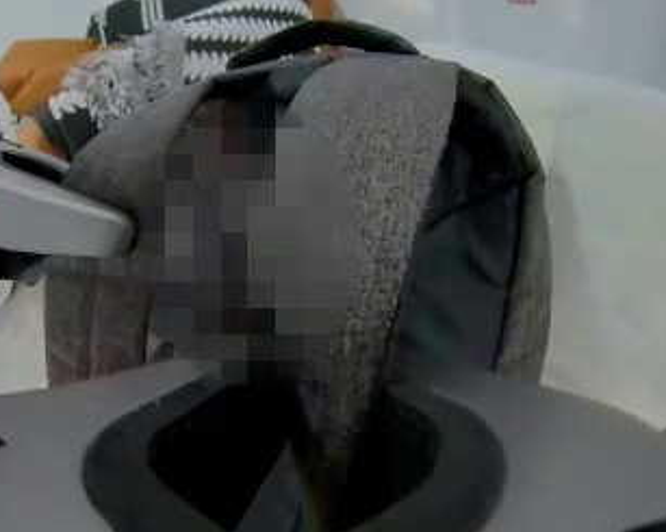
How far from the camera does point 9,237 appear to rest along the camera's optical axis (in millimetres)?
112

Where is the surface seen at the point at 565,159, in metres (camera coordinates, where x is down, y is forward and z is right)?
(-0.064, 0.195, 0.162)

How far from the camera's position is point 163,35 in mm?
360

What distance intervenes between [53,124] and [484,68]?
1.654ft

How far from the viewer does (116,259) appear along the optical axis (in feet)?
0.479

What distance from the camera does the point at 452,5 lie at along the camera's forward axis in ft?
0.809

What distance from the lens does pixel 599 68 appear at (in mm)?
225

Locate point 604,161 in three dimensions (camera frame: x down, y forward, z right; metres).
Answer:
(-0.058, 0.180, 0.184)

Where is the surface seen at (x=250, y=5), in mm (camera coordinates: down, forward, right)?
(-441, 432, -139)

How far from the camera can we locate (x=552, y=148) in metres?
0.199

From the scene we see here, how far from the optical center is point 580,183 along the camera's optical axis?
0.631ft

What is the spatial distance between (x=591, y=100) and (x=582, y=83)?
1.6 centimetres

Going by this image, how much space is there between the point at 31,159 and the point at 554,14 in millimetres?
430

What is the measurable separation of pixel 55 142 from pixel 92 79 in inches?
3.91

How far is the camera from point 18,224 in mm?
111

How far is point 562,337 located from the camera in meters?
0.214

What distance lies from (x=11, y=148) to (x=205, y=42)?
382 millimetres
